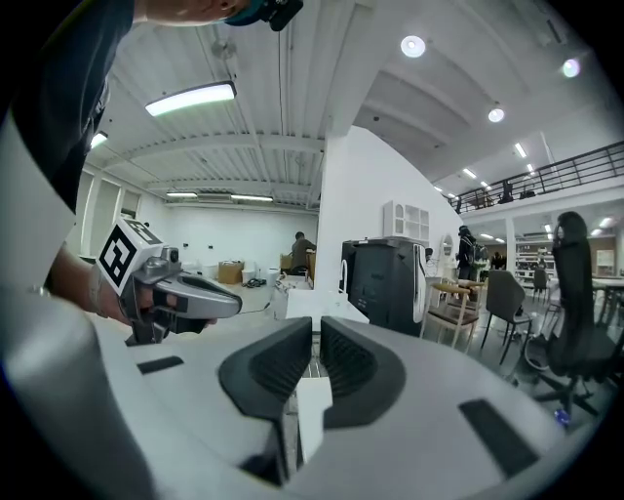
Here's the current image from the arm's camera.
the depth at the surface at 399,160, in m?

2.73 m from the camera.

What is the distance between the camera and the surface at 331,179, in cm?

The surface at 331,179 sits about 153 cm away.

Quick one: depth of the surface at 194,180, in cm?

About 317 cm.

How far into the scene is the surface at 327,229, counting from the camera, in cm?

Around 152 cm.

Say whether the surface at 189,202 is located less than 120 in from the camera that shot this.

No

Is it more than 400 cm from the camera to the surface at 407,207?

No

